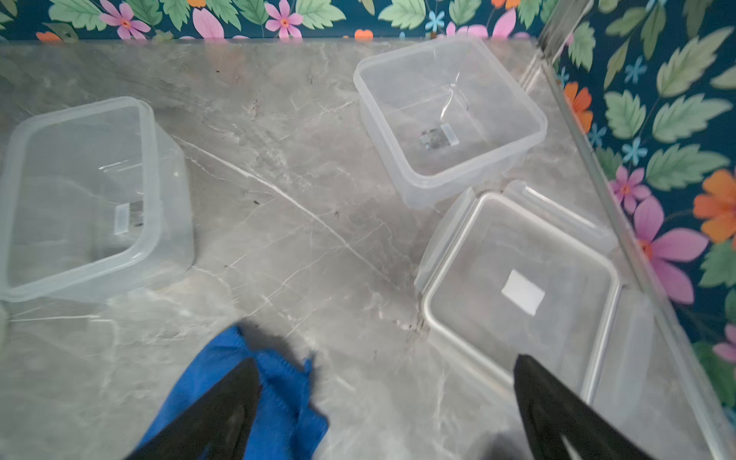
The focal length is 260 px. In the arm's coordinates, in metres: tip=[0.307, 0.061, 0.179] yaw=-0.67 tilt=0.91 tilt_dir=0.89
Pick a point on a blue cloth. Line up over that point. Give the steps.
Blue cloth: pixel (289, 428)
Going straight down, the gripper lands at: (377, 362)
Error right in the picture ≈ -0.073 m
Error up in the picture ≈ -0.046 m
Picture right, in the arm's axes = (cos(yaw), sin(yaw)) = (cos(-0.67), sin(-0.67)) = (0.784, -0.621)
Picture up, in the arm's axes = (-sin(yaw), cos(yaw)) = (0.621, 0.784)
Move = error right × picture right + error up × picture up = -0.073 × (0.784, -0.621) + (-0.046) × (0.621, 0.784) = (-0.086, 0.009) m
Target = tip + move = (0.307, 0.061) + (-0.086, 0.009) = (0.221, 0.070) m
Distance to move = √((-0.086)² + 0.009²) = 0.086 m
Already lined up (within 0.02 m)? 0.086 ≥ 0.02, so no
